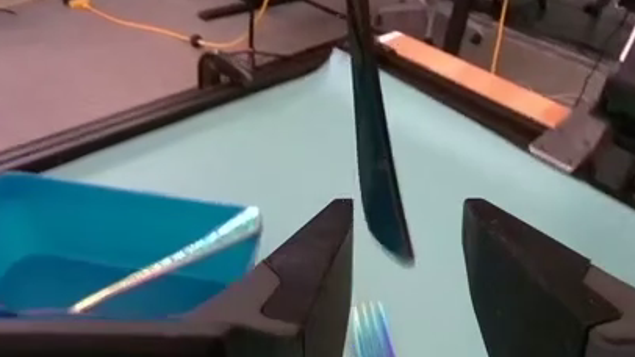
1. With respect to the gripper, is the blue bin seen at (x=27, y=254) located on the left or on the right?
Left for the blue bin seen at (x=27, y=254).
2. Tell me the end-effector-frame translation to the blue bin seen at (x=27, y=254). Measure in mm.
You'd move 248 millimeters to the left, 150 millimeters down and 209 millimeters forward.
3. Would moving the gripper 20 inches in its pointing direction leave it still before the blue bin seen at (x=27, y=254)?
no
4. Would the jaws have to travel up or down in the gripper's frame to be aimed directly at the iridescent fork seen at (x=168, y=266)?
Move down.
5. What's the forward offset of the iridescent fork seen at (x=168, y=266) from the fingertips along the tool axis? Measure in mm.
Estimated 169 millimeters.
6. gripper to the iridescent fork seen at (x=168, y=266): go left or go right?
Left!
